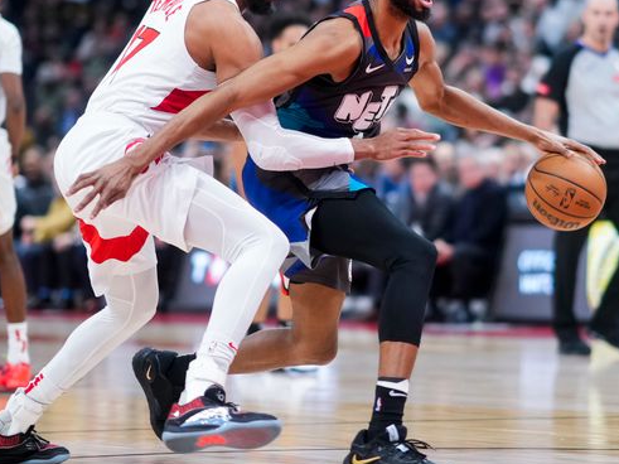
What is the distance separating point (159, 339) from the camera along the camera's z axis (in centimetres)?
1183

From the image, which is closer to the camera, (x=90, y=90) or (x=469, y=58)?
(x=469, y=58)

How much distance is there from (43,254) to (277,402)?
987 centimetres

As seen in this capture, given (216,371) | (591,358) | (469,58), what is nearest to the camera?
(216,371)

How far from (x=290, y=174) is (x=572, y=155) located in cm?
110

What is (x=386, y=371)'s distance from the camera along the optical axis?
505cm

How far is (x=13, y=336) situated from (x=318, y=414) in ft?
6.53

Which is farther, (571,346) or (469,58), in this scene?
(469,58)

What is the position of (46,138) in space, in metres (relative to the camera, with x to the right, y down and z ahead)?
(-3.55, -1.26, 20.50)

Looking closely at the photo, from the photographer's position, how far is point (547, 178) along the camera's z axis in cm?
591

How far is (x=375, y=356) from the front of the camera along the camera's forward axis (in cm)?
1069

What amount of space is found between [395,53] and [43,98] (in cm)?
1684

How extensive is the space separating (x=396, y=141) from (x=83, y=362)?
1.32 meters

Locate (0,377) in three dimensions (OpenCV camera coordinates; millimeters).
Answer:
(-1653, 780, 8167)

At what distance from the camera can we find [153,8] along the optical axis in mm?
5345

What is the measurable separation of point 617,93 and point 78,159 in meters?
6.25

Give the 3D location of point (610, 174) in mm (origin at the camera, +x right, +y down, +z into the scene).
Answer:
(2054, -392, 10487)

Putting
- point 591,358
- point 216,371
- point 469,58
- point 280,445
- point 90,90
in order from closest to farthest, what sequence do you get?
point 216,371, point 280,445, point 591,358, point 469,58, point 90,90

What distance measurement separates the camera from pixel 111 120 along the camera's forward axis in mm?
5158

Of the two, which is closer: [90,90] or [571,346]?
[571,346]

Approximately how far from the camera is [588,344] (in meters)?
10.8

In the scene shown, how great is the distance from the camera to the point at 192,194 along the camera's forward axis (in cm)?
499

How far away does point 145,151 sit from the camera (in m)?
4.88
